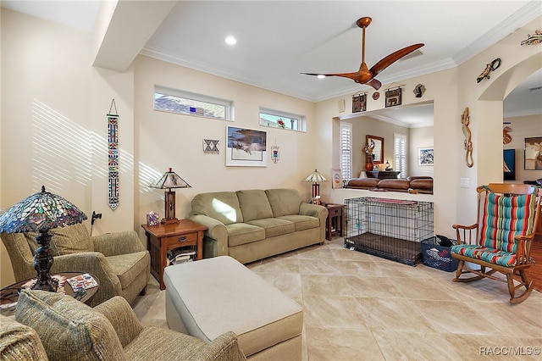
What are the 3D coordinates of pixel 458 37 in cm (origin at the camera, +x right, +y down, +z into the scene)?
(230, -175, 310)

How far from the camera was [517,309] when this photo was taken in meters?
2.34

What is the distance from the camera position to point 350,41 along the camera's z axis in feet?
10.4

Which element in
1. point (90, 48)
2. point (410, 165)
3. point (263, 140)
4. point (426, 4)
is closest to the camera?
point (426, 4)

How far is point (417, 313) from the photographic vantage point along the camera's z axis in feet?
7.55

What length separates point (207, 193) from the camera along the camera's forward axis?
381 cm

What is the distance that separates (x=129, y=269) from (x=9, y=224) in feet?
3.59

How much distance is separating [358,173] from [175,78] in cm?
509

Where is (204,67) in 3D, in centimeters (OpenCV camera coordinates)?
(-100, -170, 381)

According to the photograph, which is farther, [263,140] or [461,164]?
[263,140]

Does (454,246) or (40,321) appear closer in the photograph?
(40,321)

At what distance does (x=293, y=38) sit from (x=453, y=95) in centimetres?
255

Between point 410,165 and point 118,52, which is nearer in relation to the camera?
point 118,52

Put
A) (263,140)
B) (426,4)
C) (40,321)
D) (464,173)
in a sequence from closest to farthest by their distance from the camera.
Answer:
(40,321), (426,4), (464,173), (263,140)

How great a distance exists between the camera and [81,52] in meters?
2.88

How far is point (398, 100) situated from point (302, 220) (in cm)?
259

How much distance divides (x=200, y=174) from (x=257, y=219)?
114cm

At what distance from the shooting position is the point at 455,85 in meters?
3.71

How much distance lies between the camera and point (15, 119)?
2559 mm

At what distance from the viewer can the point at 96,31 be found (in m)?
2.69

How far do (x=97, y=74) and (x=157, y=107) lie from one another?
0.81 meters

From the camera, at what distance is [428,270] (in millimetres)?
3293

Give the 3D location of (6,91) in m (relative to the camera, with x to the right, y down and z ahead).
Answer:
(-2.62, -0.88, 2.51)
